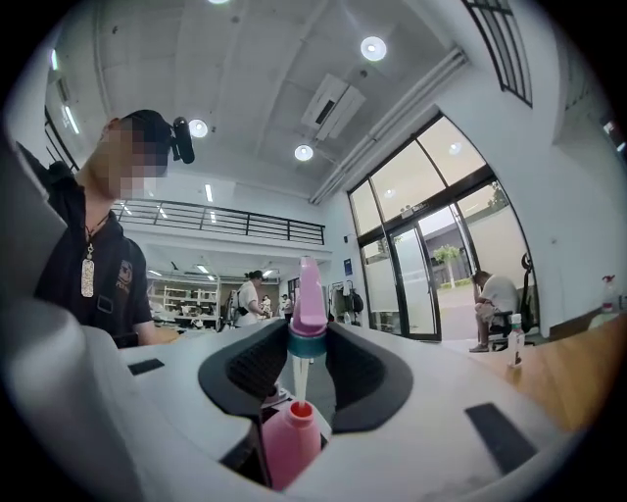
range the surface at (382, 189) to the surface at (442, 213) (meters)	1.52
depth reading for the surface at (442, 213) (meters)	2.24
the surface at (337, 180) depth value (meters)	3.85
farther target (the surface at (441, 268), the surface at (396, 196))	surface at (396, 196)
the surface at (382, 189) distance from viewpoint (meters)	3.32
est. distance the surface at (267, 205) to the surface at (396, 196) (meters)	3.26
